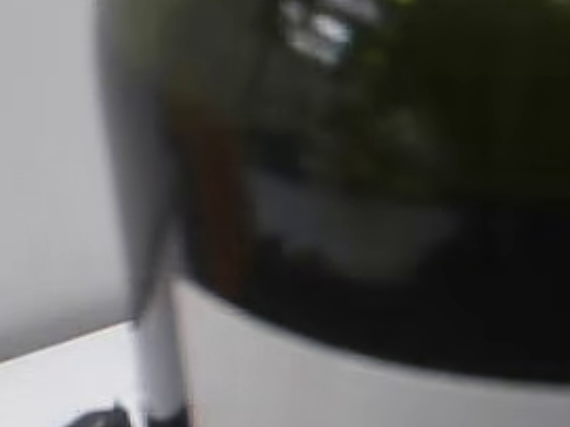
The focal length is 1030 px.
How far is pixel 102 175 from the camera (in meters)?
0.280

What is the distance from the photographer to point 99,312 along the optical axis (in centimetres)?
29.1

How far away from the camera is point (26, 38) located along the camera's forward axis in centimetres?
25.6

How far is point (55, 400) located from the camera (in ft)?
0.837

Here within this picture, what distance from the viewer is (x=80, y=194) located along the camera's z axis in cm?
27.9

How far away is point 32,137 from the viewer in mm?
268

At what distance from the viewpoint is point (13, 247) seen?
27.6cm
